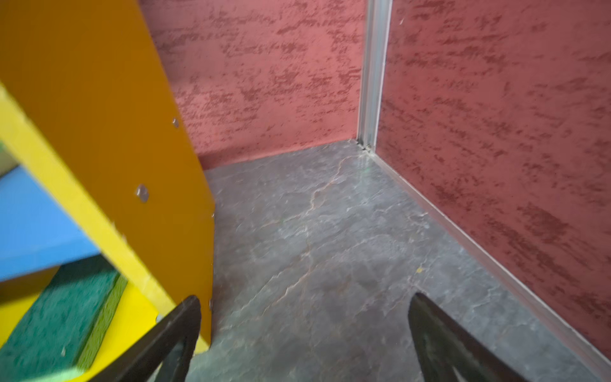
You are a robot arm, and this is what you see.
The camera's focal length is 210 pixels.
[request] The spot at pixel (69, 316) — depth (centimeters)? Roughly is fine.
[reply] 19 centimeters
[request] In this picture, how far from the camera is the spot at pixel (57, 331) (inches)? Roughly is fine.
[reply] 7 inches
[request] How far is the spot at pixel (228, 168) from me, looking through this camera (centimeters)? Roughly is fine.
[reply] 43 centimeters
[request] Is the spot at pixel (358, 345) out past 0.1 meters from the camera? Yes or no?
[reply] yes
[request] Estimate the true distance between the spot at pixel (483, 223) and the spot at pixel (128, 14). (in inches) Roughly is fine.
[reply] 18 inches
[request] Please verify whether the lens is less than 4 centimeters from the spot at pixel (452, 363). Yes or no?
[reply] no
